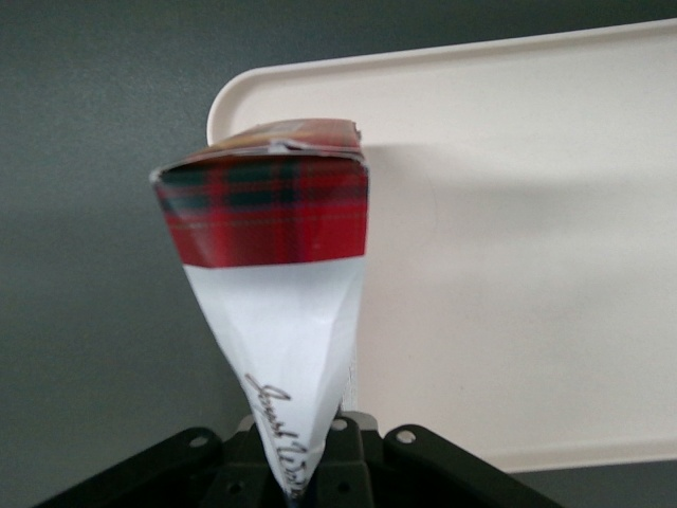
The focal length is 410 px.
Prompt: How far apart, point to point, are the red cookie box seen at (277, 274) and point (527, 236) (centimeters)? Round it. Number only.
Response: 21

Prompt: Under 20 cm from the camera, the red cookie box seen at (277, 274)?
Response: Yes

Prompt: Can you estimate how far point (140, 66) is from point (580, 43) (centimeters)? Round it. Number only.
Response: 24

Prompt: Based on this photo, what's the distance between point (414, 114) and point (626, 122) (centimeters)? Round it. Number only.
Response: 12

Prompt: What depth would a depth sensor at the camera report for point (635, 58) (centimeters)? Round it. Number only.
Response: 22

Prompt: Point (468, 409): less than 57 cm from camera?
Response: Yes

